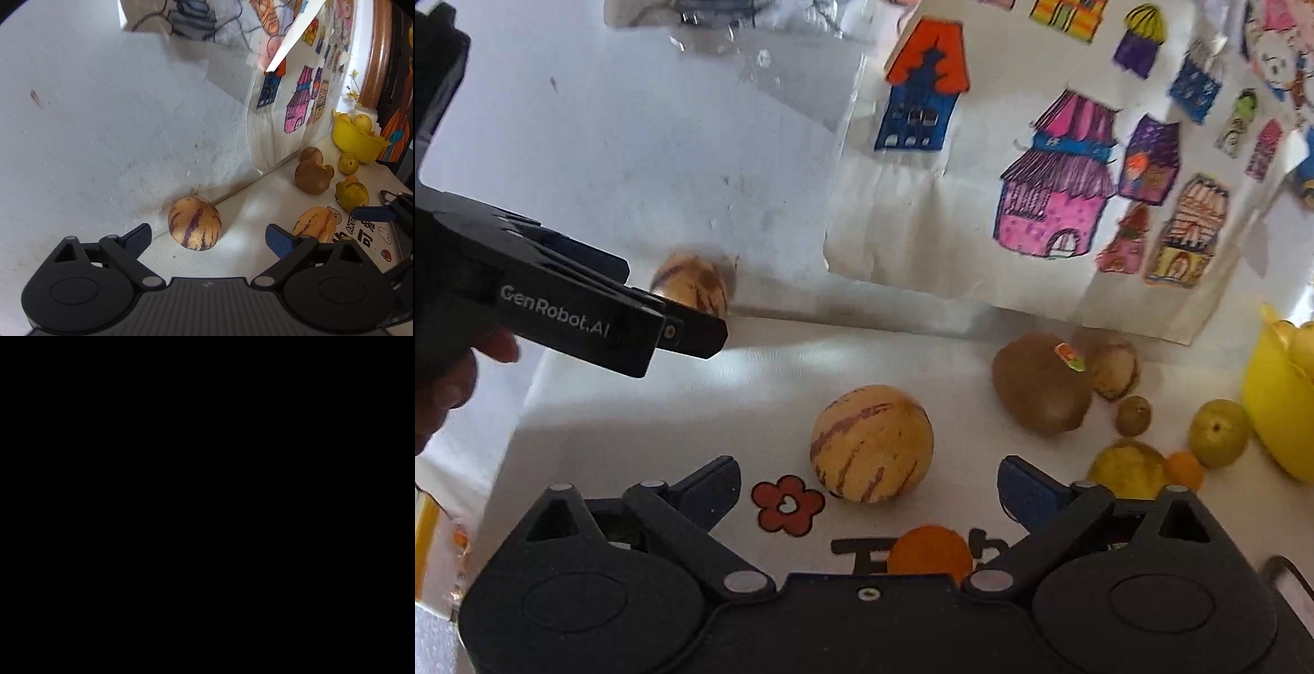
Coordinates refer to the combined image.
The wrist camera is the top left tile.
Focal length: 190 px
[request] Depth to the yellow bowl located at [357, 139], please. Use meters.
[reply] It's 0.386 m away.
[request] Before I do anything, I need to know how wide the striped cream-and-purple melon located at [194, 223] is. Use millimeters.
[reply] 50 mm wide.
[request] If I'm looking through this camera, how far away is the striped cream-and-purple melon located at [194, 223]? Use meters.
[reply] Around 0.155 m.
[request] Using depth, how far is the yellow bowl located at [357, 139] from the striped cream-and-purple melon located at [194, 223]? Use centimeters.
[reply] Just about 49.0 cm.
